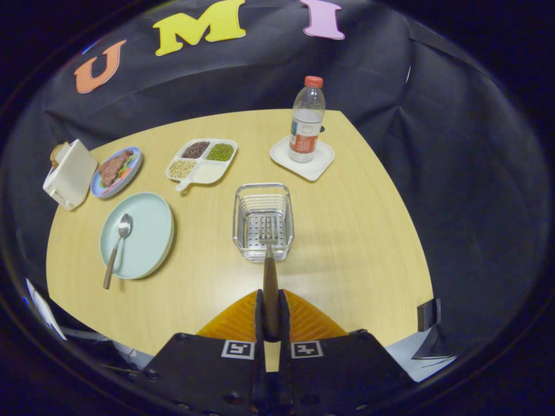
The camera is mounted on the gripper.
the pale green plate at <147, 228> range from camera: 314 millimetres.
the pale green plate at <147, 228> / the spot at <411, 288> distance: 533 millimetres.
the white square coaster at <318, 165> depth: 406 millimetres.
the spot at <390, 293>-the spot at <144, 100> closer to camera: The spot at <390, 293>.
